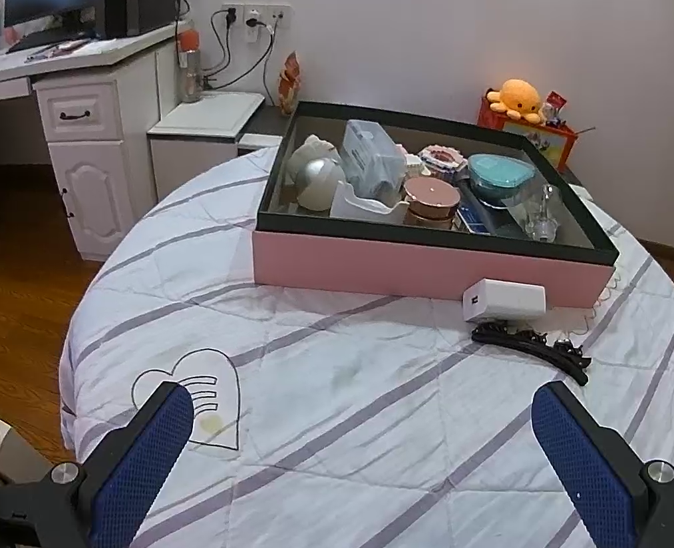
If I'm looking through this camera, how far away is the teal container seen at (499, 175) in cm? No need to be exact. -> 36
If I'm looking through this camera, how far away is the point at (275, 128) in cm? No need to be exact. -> 127
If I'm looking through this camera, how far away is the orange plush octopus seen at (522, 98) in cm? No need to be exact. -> 116
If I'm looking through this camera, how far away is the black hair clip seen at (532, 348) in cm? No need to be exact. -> 26
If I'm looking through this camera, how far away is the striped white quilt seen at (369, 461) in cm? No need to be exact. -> 20
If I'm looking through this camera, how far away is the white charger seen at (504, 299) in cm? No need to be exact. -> 26
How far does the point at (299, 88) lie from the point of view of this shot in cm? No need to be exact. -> 139
